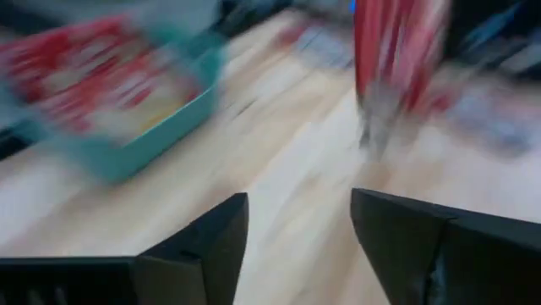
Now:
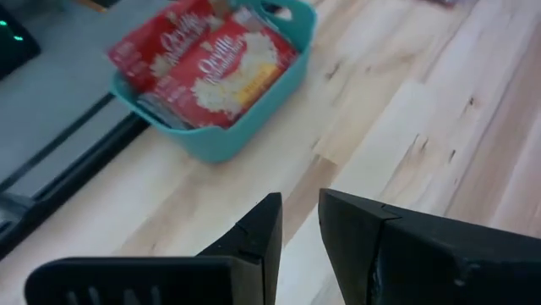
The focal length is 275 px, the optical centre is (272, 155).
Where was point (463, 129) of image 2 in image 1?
[347, 165]
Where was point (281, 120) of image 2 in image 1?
[186, 148]
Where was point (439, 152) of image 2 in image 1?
[326, 183]
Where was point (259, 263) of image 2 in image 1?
on the gripper
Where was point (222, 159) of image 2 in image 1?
[115, 179]
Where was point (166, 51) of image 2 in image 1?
[68, 65]
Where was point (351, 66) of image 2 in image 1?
[258, 108]
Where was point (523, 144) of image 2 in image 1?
[390, 179]
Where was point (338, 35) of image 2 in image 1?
[250, 82]
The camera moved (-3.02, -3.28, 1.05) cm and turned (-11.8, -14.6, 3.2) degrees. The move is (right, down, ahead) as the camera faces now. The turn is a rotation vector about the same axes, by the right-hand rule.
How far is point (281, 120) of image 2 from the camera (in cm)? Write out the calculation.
Same point in image 1: (186, 148)
Lens distortion: small
Corrected for the turn = (186, 148) rotated by (11.8, 14.6, -3.2) degrees = (256, 94)
Shift in y = 94 - 120 = -26 px
Pixels from centre = 94 - 155 = -61 px
Depth = (focal length × move down - pixels from centre × move ahead) / shift = (275 × (-3.28) - (-61) × 1.05) / (-26) = (-902 - (-64.05)) / (-26) = -837.95 / (-26) = 32.2 cm
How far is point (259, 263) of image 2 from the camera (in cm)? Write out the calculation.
Same point in image 1: it moves with the camera, so can't triangulate
Estimated depth ≈ 5.8 cm
